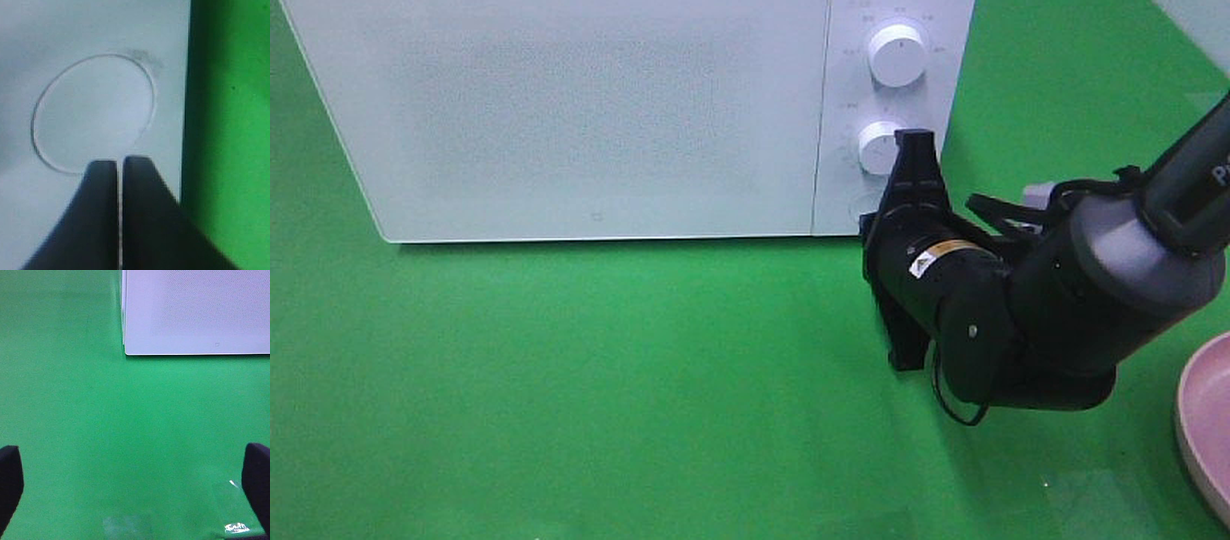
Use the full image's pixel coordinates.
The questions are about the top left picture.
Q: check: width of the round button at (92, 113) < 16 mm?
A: no
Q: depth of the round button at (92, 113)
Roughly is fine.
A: 14 cm
